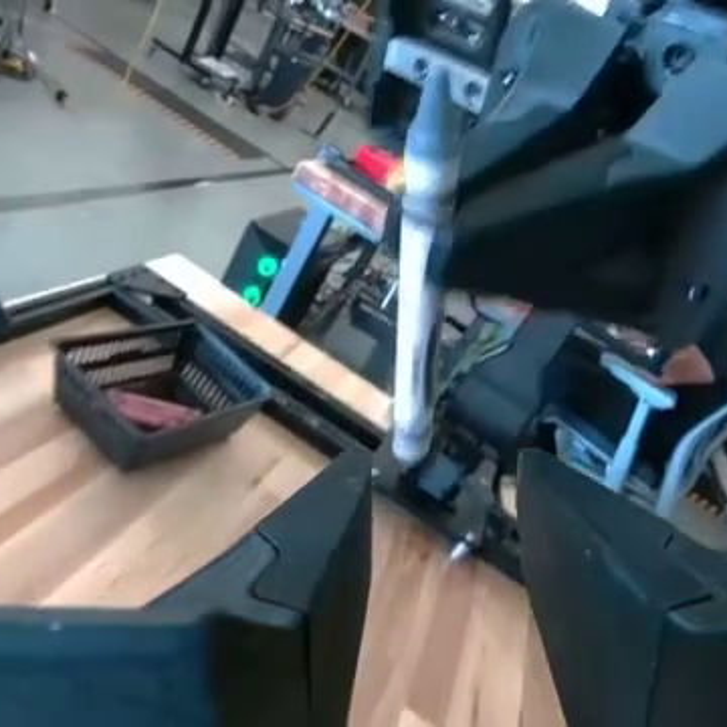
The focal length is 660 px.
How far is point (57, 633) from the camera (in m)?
0.034
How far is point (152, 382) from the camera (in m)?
0.589
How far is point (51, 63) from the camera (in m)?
4.262
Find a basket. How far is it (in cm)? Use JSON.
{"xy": [166, 362], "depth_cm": 59.8}
